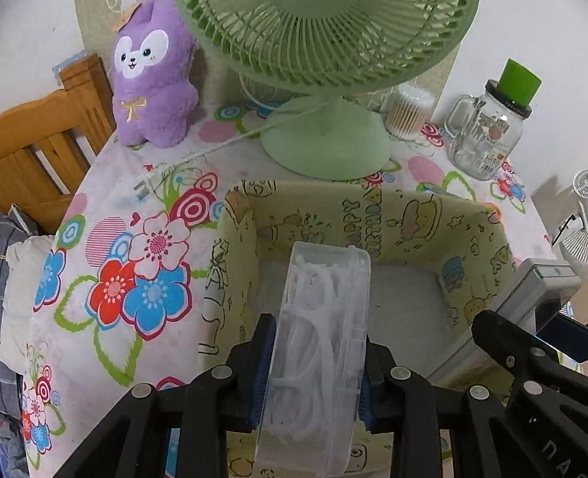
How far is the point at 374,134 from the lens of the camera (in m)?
0.327

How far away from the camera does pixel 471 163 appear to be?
31.2 centimetres

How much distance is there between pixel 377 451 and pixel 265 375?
0.067 meters

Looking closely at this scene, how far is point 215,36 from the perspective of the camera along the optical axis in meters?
0.159

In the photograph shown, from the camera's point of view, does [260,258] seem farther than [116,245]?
No

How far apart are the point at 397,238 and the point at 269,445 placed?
0.167m

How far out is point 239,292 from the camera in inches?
6.07

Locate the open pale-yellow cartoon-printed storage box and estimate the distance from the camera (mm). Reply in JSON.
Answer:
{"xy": [436, 209], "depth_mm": 169}

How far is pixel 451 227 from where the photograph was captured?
182 mm

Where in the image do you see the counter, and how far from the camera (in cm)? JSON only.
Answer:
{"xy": [99, 191], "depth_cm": 28.5}

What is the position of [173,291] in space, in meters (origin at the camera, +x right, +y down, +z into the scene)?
(-0.109, 0.047, 0.222)

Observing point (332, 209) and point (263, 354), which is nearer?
point (263, 354)

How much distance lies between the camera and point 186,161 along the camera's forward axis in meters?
0.312

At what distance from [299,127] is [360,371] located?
0.983 feet

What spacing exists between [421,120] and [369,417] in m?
0.383

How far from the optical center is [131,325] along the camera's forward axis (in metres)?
0.202

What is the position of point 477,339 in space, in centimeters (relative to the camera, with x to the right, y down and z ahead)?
(9.0, 4.8, 10.3)

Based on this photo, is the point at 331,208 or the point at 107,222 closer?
the point at 331,208

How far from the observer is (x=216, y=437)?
0.161 feet
